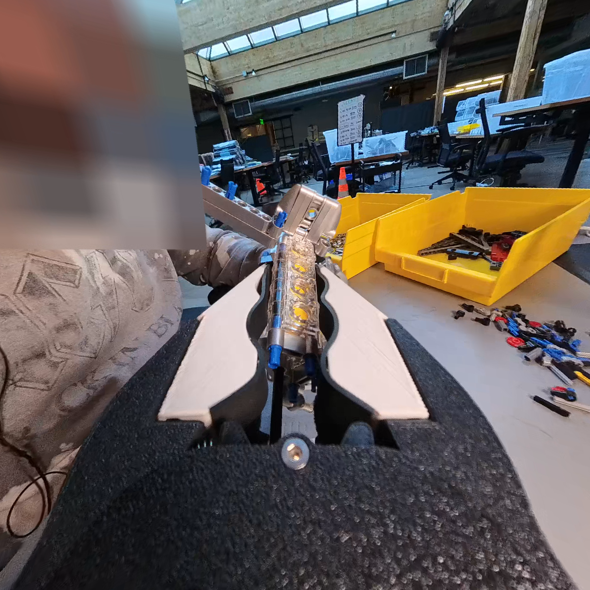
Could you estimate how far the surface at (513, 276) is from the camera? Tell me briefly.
Roughly 34.0 cm.

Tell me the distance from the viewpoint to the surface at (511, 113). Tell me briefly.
Roughly 263.5 cm from the viewpoint.

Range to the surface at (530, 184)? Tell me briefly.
Roughly 328.1 cm.

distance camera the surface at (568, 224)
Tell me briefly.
I'd say 37.2 cm.

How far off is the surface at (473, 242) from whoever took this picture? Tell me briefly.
I'd say 49.7 cm.

